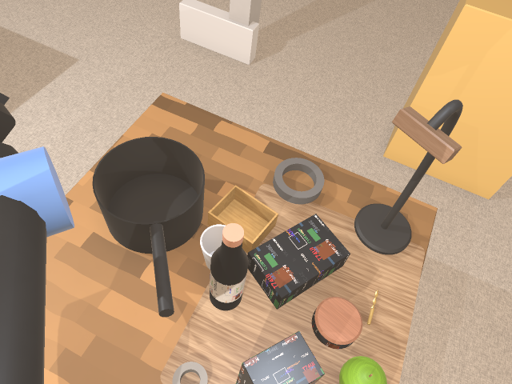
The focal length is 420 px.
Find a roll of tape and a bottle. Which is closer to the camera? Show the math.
Roll of tape: at (294, 194), depth ≈ 89.5 cm
Bottle: at (229, 270), depth ≈ 63.5 cm
Comparison: 63.5 < 89.5
Closer: bottle
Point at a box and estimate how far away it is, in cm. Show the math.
Position in the image: (296, 260)
Opposite edges: (258, 283), (332, 234)
Size in the image = √((332 − 258)² + (283 − 234)²) = 89 px
Actual size ≈ 16.9 cm
Distance from the camera = focal length × actual size / size in the image = 420 × 16.9 / 89 = 79.8 cm
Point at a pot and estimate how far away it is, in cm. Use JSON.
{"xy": [150, 196], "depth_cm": 87.9}
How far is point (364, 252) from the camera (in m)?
0.858
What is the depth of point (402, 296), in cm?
81.1
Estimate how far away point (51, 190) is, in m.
0.414
